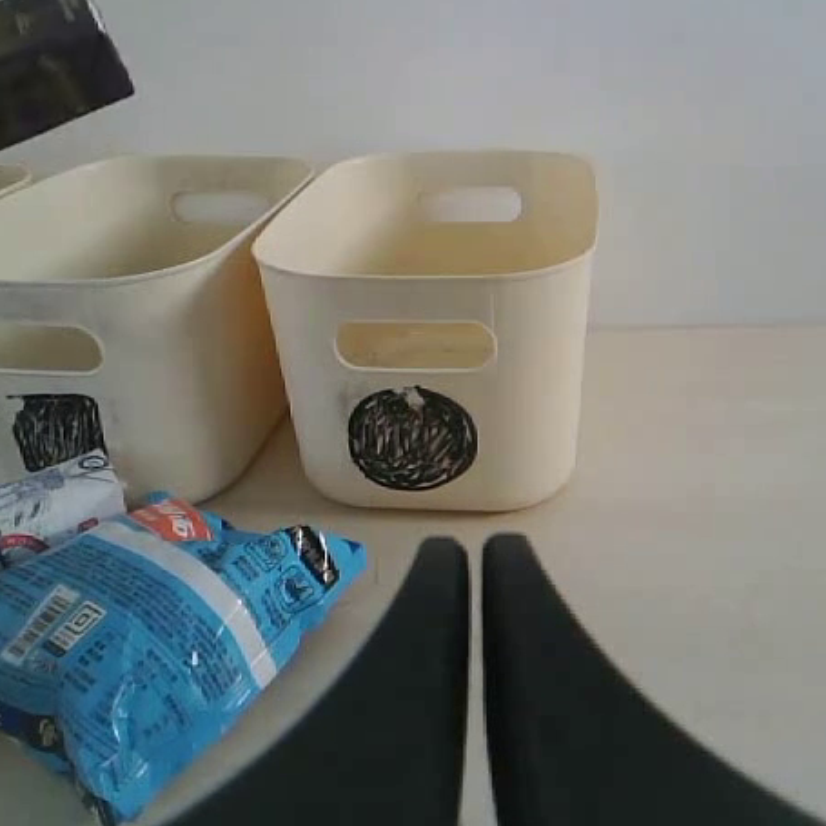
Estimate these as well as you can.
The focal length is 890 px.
the circle bin at (472, 405) camera depth	0.447 m
